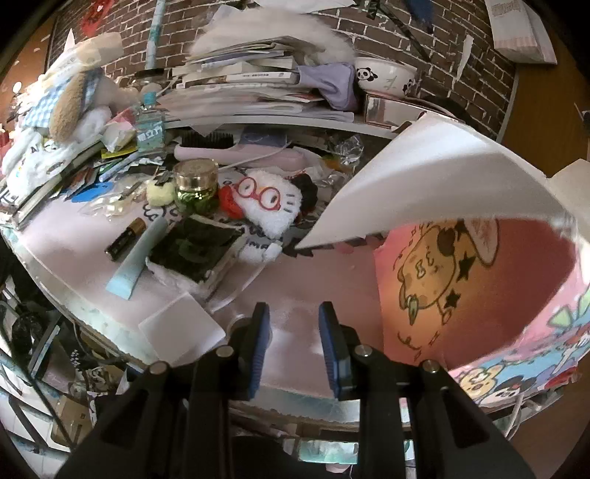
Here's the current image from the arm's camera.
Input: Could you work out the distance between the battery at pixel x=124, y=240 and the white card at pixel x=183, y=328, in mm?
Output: Close to 103 mm.
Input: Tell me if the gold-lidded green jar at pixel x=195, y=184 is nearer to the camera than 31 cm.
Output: yes
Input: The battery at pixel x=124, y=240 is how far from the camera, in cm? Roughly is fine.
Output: About 15 cm from the camera.
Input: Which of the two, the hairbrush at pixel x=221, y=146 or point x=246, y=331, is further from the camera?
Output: The hairbrush at pixel x=221, y=146 is deeper.
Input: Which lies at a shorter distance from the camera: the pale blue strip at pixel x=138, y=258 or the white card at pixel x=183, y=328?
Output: Looks like the white card.
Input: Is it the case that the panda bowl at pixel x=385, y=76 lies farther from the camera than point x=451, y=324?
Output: yes
